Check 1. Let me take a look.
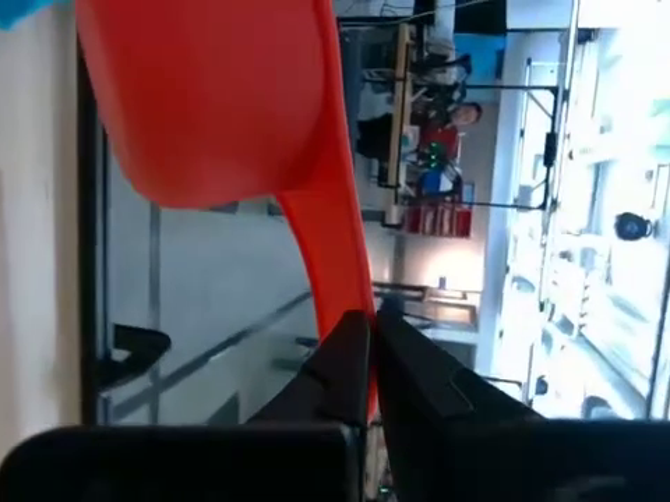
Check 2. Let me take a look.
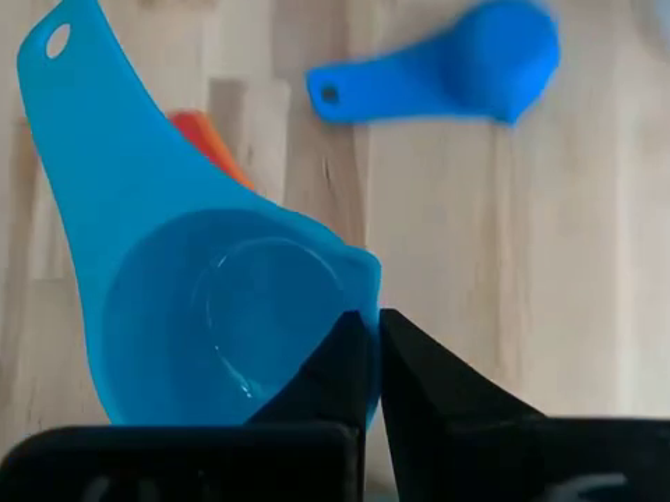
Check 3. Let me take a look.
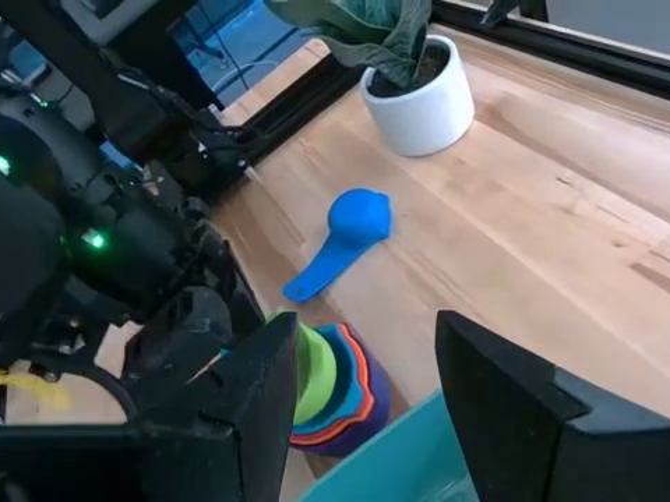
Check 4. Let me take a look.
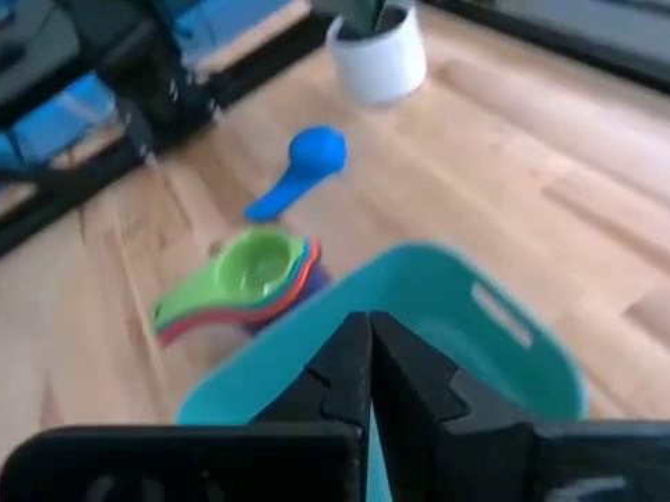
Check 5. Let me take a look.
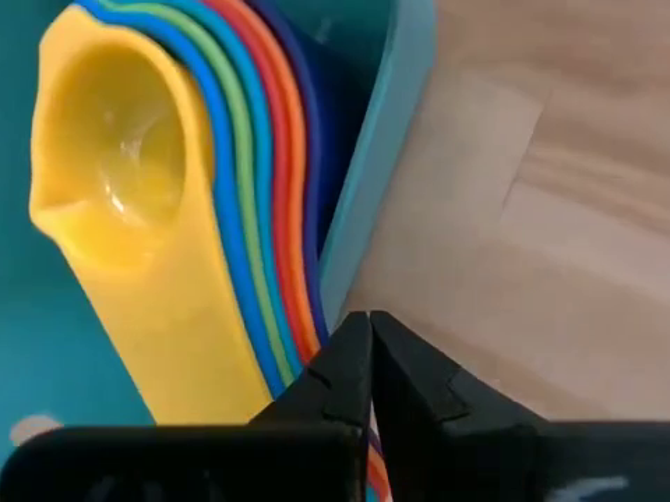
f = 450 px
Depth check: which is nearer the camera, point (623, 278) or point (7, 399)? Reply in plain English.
Point (623, 278) sits closer.
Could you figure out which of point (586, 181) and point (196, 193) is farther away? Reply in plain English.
Looks like point (586, 181).
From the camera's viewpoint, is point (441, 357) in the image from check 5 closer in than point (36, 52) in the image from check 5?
Yep
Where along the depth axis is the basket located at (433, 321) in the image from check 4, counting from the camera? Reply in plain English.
Roughly 0.33 metres.
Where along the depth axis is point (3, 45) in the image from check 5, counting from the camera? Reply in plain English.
About 0.15 metres.
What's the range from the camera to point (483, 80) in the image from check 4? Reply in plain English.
Somewhere near 0.49 metres.
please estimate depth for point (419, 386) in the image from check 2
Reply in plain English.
I'd say 0.07 metres.
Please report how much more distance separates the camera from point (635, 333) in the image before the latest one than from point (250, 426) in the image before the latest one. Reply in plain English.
About 0.25 metres further away.
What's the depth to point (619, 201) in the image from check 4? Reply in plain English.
Roughly 0.35 metres.
